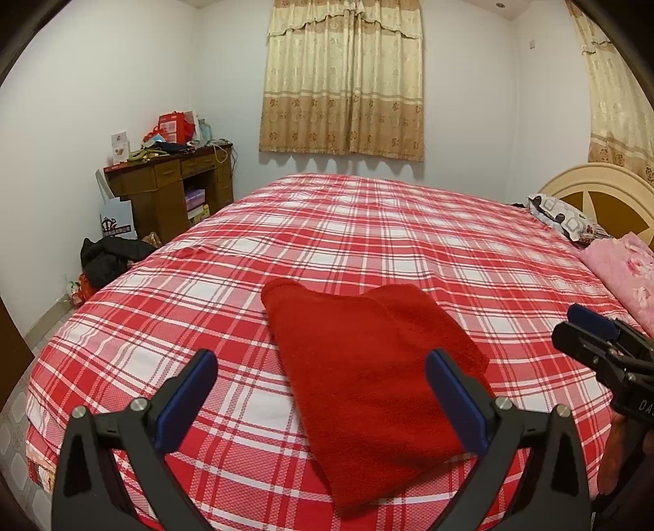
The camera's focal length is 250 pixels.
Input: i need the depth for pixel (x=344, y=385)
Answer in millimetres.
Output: about 208 millimetres
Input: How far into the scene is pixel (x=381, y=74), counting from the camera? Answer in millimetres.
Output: about 1574 millimetres
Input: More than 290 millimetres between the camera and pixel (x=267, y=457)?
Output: nope
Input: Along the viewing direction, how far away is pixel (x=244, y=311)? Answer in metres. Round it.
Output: about 0.34 metres
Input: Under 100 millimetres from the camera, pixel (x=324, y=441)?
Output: nope
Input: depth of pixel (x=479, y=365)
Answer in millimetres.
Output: about 197 millimetres
